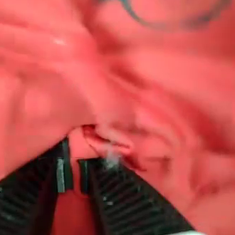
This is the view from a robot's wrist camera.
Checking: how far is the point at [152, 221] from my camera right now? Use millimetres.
About 89 mm from the camera.
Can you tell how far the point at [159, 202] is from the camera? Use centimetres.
Depth: 9.7 cm.
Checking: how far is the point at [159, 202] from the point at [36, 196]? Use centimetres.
That's roughly 3.7 cm.
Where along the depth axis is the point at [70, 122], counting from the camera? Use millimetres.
Around 116 mm.
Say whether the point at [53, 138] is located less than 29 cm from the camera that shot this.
yes
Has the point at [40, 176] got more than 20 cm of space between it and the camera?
no
